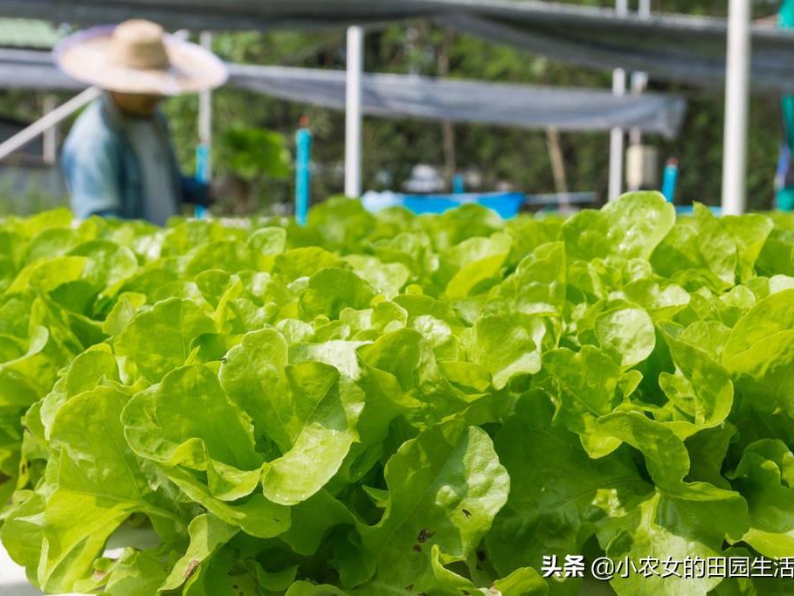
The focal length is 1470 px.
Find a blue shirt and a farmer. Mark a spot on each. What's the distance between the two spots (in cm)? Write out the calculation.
Blue shirt: at (119, 168), depth ≈ 360.0 cm
Farmer: at (130, 120), depth ≈ 370.3 cm
Gap across the image ≈ 13.1 cm
Depth gap = 370.3 − 360.0 = 10.3 cm
Total distance = √(gap across the image² + depth gap²) = √(13.1² + 10.3²) = 16.7 cm
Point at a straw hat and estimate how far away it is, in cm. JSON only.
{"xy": [139, 61], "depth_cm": 373.3}
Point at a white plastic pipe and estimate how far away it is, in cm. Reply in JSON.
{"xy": [354, 113], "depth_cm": 437.2}
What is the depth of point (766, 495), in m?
1.861
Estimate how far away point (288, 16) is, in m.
4.042
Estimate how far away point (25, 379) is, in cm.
203.1
